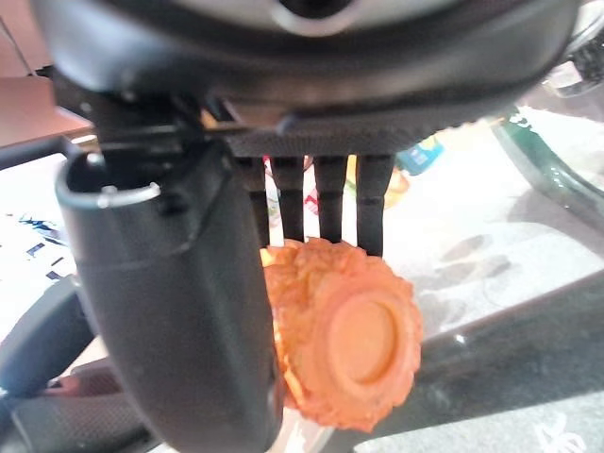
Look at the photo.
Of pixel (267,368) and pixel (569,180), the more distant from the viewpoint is pixel (569,180).
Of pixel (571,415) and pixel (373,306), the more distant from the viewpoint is pixel (571,415).
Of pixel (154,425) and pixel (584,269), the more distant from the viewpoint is pixel (584,269).
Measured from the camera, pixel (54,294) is 157 mm away.
